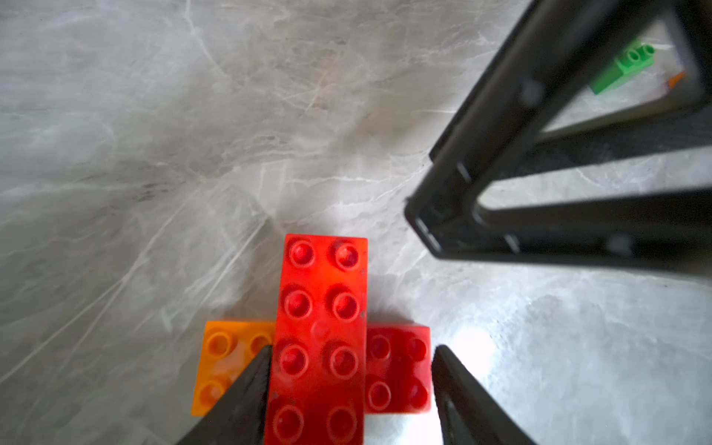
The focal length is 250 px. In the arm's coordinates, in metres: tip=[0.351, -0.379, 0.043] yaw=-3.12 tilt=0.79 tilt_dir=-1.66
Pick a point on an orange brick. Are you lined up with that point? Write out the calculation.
Orange brick: pixel (223, 358)
Spot straight below the gripper: (354, 360)
Error right in the picture ~ -0.052 m
Error up in the picture ~ 0.000 m
Picture right, in the arm's axes = (cos(yaw), sin(yaw)) = (cos(-3.12), sin(-3.12)) = (-1.000, -0.022)
Picture up, in the arm's axes = (-sin(yaw), cos(yaw)) = (0.022, -1.000)
Move = error right * picture right + error up * picture up = -0.052 * (-1.000, -0.022) + 0.000 * (0.022, -1.000) = (0.052, 0.001) m
Target = tip + move = (0.351, -0.379) + (0.052, 0.001) = (0.403, -0.378) m
Distance to move = sqrt(0.052**2 + 0.001**2) = 0.052 m
Lined up (within 0.02 m)? 0.052 >= 0.02, so no
